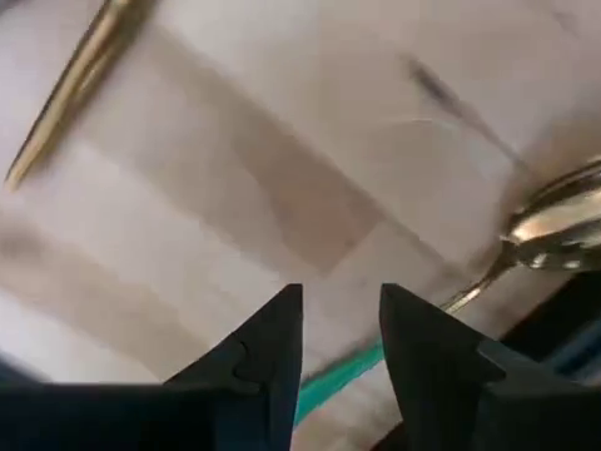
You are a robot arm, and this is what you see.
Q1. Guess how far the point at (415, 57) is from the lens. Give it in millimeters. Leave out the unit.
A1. 123

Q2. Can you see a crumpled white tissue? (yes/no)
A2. No

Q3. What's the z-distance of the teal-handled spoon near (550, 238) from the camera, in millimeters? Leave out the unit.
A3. 138

